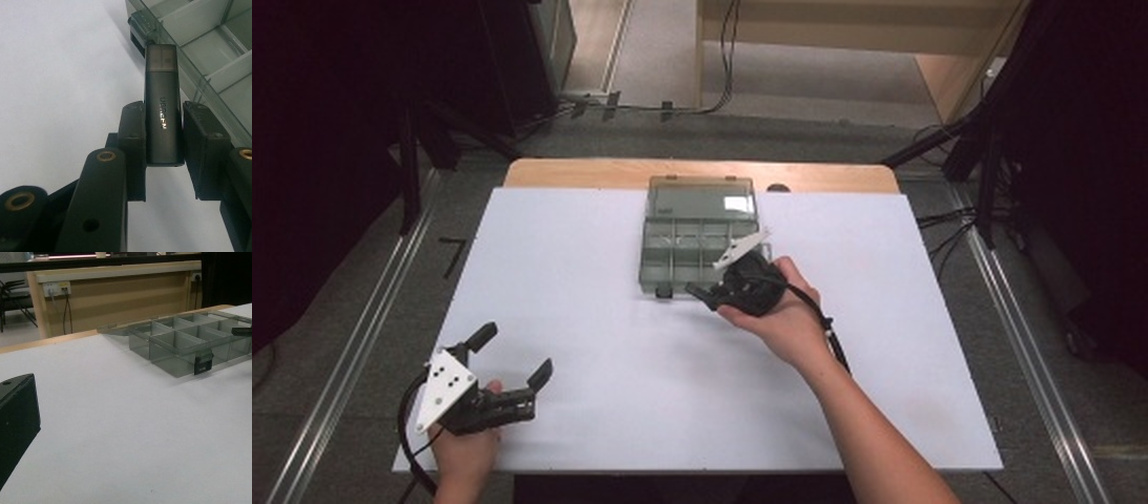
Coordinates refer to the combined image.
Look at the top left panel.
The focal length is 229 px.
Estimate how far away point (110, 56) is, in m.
0.18
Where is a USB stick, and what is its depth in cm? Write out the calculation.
Location: (164, 111)
Opposite edges: (146, 106), (179, 104)
Size in pixels = sqrt((179 - 146)^2 + (106 - 104)^2) = 33 px
Physical size: about 1.4 cm
Depth = focal length * physical size / size in pixels = 229 * 1.4 / 33 = 9.7 cm
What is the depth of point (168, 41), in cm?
14.0
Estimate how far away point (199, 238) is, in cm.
14.0
